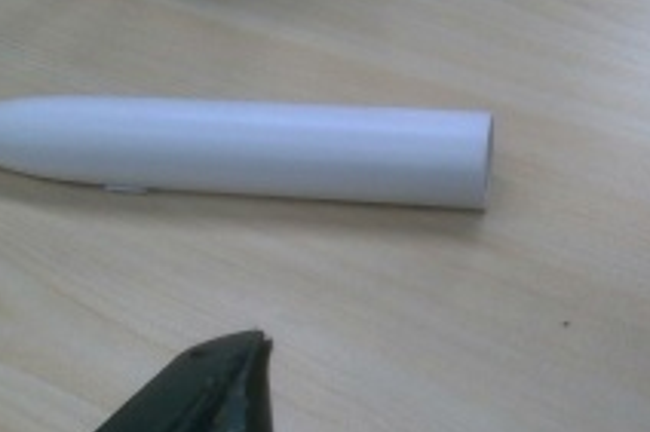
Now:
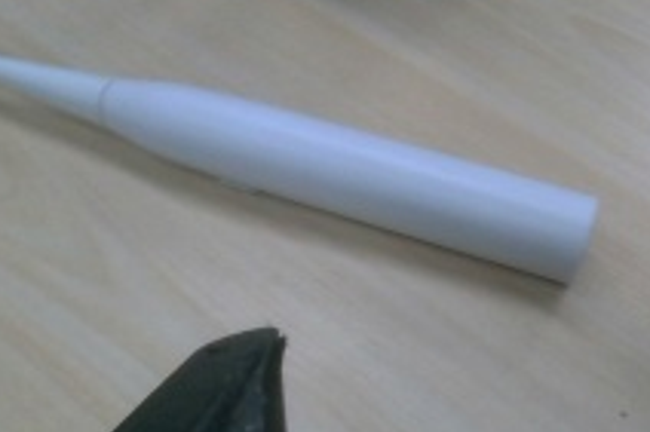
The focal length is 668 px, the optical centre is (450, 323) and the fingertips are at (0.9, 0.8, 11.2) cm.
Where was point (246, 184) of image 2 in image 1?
[135, 184]
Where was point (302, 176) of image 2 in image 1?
[185, 158]
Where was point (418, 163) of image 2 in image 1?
[300, 118]
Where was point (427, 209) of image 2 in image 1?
[319, 162]
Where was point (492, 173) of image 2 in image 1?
[377, 111]
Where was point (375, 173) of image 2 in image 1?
[258, 137]
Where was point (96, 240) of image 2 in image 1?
out of view
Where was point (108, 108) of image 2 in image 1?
out of view
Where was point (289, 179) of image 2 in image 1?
[173, 165]
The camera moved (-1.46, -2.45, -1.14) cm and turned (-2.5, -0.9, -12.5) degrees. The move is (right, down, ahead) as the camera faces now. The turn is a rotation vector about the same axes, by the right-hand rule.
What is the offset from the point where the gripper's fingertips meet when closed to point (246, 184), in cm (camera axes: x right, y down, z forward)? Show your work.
In image 1: (135, 184)
Lens distortion: small
Without the rotation = (135, 184) rotated by (2.5, 0.9, 12.5) degrees = (185, 90)
Disparity in y = 90 - 184 = -94 px
Pixels from centre = 90 - 323 = -233 px
Depth = (focal length * move down - pixels from centre * move ahead) / disparity = (668 * (-2.45) - (-233) * (-1.14)) / (-94) = (-1636.6 - 265.62) / (-94) = -1902.22 / (-94) = 20.2 cm
Right of the camera = (x - centre x) * depth / focal length = (246 - 450) * 20.2 / 668 = -6.2 cm
Down from the camera = (y - centre y) * depth / focal length = (184 - 323) * 20.2 / 668 = -4.2 cm
Offset = (right, down, depth) - fingertips = (-6.2, -4.2, 20.2) - (0.9, 0.8, 11.2) = (-7.1, -5.0, 9.0) cm
Is that point where the fingertips would close? no
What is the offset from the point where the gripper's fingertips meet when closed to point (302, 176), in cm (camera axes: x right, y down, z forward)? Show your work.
In image 1: (185, 158)
Lens distortion: small
Without the rotation = (185, 158) rotated by (2.5, 0.9, 12.5) degrees = (239, 75)
Disparity in y = 75 - 176 = -101 px
Pixels from centre = 75 - 323 = -248 px
Depth = (focal length * move down - pixels from centre * move ahead) / disparity = (668 * (-2.45) - (-248) * (-1.14)) / (-101) = (-1636.6 - 282.72) / (-101) = -1919.32 / (-101) = 19.0 cm
Right of the camera = (x - centre x) * depth / focal length = (302 - 450) * 19.0 / 668 = -4.2 cm
Down from the camera = (y - centre y) * depth / focal length = (176 - 323) * 19.0 / 668 = -4.2 cm
Offset = (right, down, depth) - fingertips = (-4.2, -4.2, 19.0) - (0.9, 0.8, 11.2) = (-5.1, -5.0, 7.8) cm
Is that point where the fingertips would close? no
